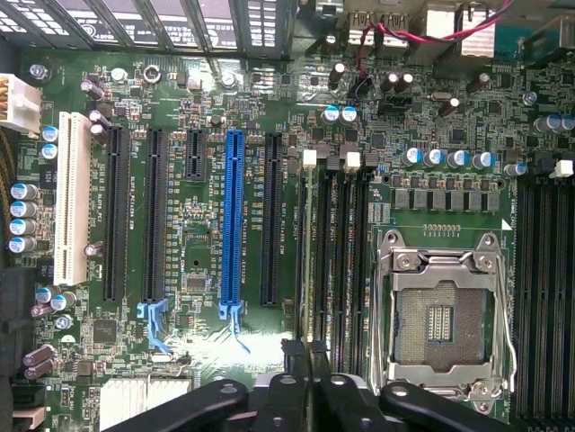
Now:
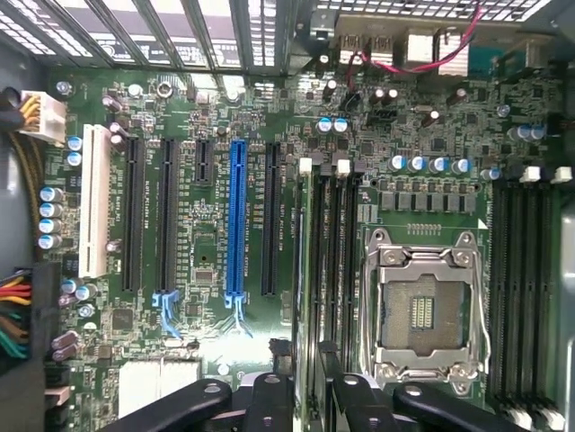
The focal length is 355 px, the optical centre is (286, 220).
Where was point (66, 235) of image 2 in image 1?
[42, 237]
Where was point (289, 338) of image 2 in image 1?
hidden
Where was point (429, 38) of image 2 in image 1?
[451, 14]
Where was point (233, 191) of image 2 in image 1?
[228, 187]
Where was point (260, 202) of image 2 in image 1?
[259, 199]
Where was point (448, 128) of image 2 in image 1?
[469, 118]
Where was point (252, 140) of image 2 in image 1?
[250, 131]
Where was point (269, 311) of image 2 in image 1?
[268, 323]
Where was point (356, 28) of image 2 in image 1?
[367, 3]
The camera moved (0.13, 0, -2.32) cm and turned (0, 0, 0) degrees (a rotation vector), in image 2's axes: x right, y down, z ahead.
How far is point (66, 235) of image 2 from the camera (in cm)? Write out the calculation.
Match in image 1: (42, 237)
Lens distortion: small
With the camera's turn undone = (42, 237) rotated by (0, 0, 0) degrees = (42, 237)
Shift in x = 42 - 66 = -24 px
Pixels from centre = 42 - 286 = -244 px
Depth = (focal length * move right - pixels from centre * move ahead) / shift = (355 * 0.13 - (-244) * (-2.32)) / (-24) = (46.15 - 566.08) / (-24) = -519.93 / (-24) = 21.7 cm
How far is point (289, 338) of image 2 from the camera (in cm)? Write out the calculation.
Match in image 1: hidden, so can't triangulate
Depth by eye: about 21.8 cm
